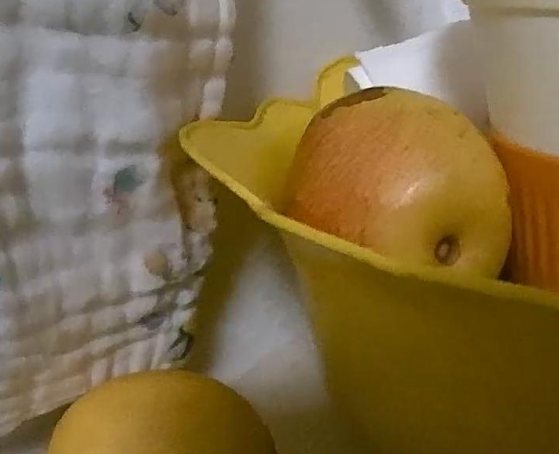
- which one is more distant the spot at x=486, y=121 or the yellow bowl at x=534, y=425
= spot at x=486, y=121
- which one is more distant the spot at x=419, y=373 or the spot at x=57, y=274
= spot at x=57, y=274
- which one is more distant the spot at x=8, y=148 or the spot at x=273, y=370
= spot at x=273, y=370
